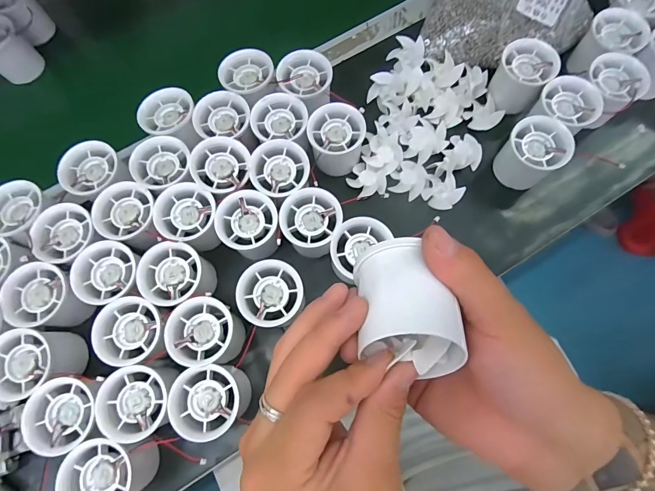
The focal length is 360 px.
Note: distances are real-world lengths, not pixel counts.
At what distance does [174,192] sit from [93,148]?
92mm

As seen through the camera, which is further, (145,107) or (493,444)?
(145,107)

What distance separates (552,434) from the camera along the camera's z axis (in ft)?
0.57

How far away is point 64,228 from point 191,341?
16.6 cm

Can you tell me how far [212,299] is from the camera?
1.030 ft

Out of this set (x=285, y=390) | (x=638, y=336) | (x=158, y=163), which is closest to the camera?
(x=285, y=390)

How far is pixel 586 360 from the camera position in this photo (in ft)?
4.95

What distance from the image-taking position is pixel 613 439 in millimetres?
177

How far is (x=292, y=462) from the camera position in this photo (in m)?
0.15

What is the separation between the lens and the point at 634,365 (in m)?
1.42

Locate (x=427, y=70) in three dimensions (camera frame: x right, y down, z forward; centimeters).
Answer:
(11.3, -19.9, 41.1)

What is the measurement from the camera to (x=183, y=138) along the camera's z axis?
35.3cm

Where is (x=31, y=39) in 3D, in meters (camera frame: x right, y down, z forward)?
(-0.364, -0.255, 0.446)

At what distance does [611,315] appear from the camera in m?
1.36

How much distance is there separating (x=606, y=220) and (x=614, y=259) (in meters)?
0.17

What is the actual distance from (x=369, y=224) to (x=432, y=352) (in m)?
0.17

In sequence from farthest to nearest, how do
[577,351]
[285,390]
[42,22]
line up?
[577,351], [42,22], [285,390]

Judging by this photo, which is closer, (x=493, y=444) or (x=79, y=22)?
(x=493, y=444)

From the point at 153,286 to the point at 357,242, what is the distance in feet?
0.61

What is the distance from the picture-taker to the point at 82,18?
108.9 centimetres

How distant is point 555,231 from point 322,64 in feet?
0.97

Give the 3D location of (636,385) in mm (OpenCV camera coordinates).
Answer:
(1235, 558, 1447)

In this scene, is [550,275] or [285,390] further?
[550,275]
